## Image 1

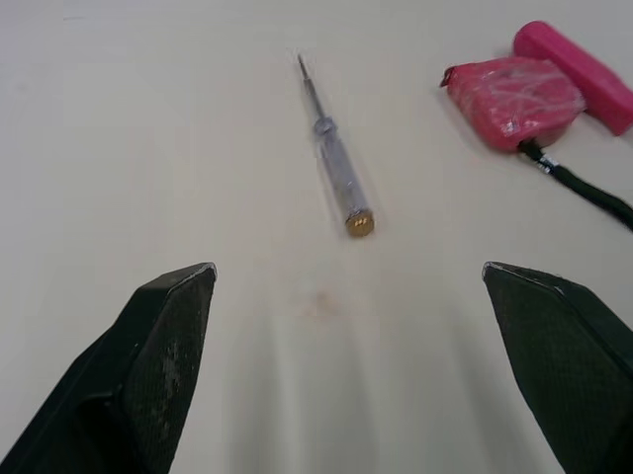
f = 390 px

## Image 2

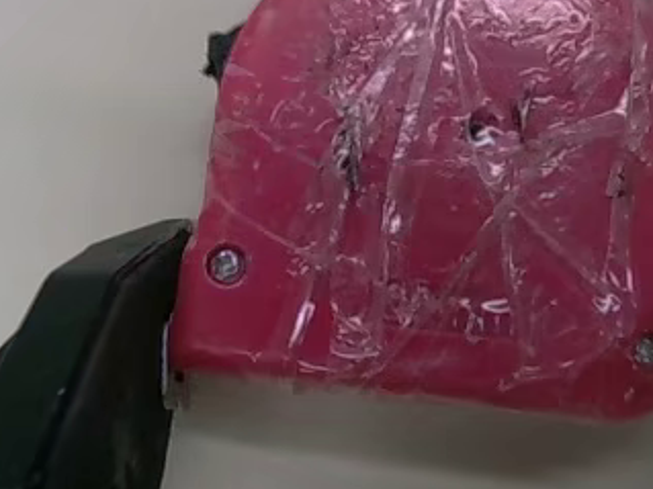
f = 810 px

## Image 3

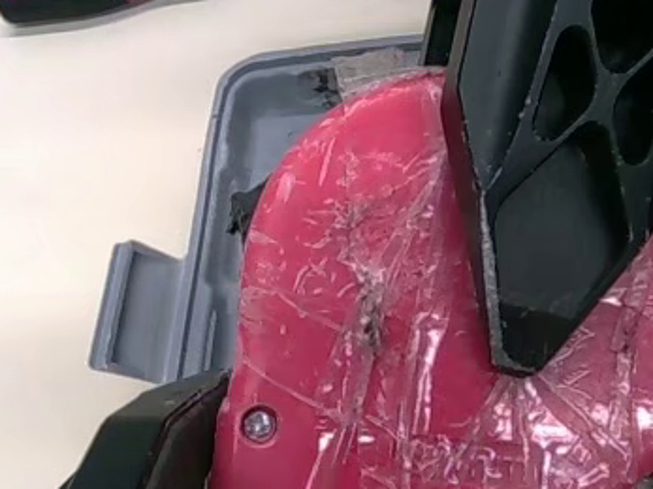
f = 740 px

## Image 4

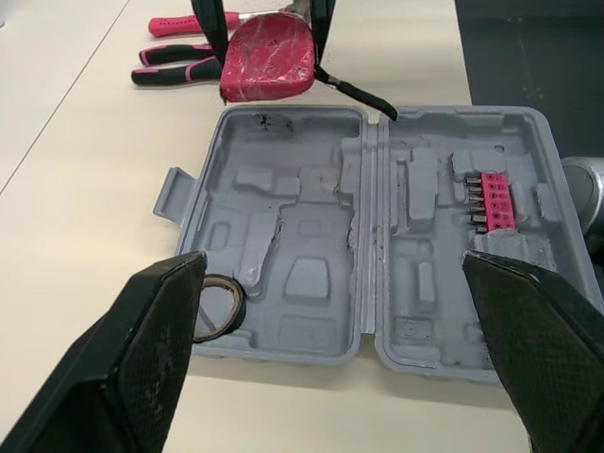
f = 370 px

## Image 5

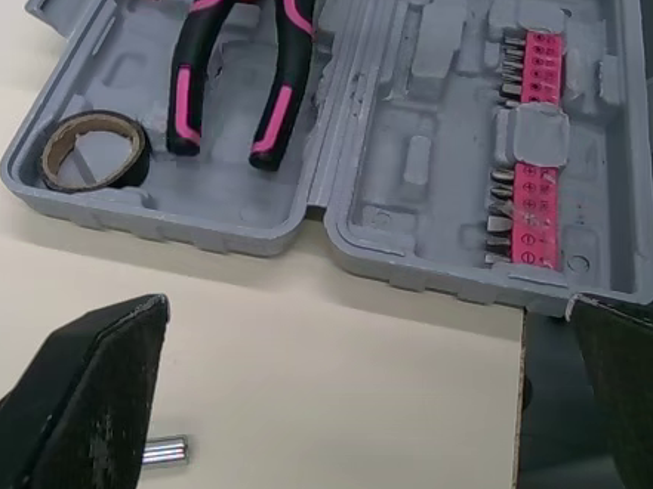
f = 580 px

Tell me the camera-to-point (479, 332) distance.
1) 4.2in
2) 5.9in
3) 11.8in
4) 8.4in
4
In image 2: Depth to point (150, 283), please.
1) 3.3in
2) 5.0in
1
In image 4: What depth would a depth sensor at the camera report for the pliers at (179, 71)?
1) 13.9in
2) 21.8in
1
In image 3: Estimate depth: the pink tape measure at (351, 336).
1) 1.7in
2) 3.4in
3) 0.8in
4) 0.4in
2
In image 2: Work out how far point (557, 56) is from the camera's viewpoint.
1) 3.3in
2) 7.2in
1
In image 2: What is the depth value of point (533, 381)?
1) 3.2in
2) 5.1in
1
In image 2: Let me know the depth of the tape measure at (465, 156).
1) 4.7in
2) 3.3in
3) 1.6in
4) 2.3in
2
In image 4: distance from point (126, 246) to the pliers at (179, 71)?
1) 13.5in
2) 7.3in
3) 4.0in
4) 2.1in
2
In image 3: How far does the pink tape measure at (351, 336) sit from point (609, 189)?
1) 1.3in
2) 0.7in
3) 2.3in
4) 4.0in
1
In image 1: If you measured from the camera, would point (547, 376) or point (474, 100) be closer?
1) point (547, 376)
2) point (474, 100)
1
